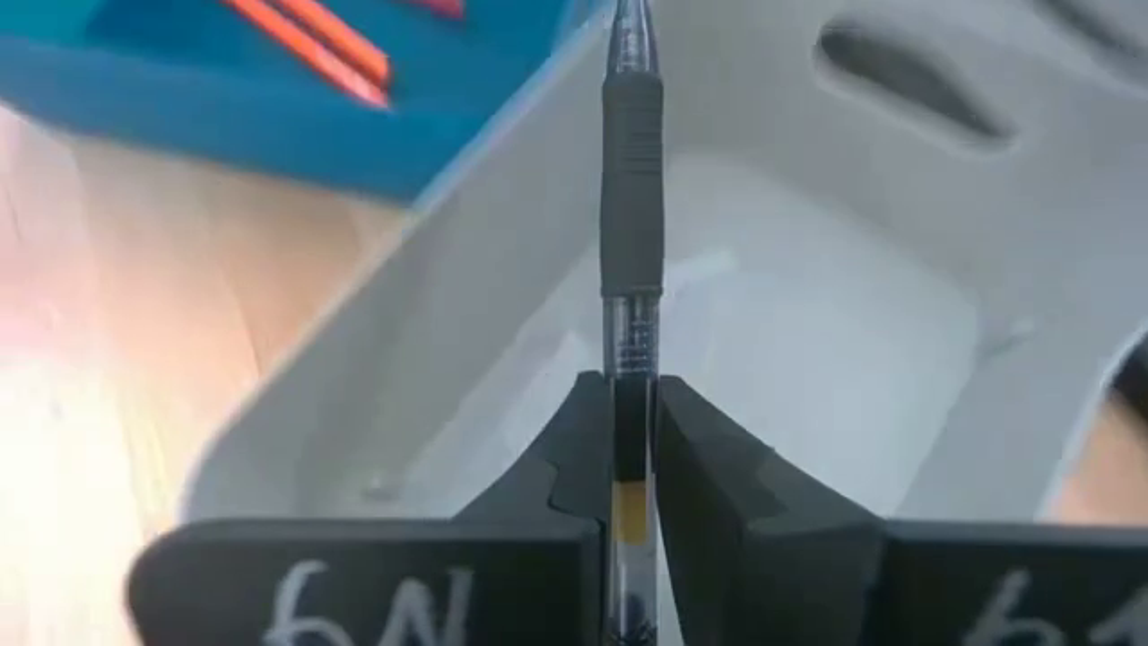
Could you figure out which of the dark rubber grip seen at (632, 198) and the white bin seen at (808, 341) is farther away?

The white bin.

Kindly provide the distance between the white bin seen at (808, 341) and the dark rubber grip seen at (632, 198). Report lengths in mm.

Approx. 121 mm.

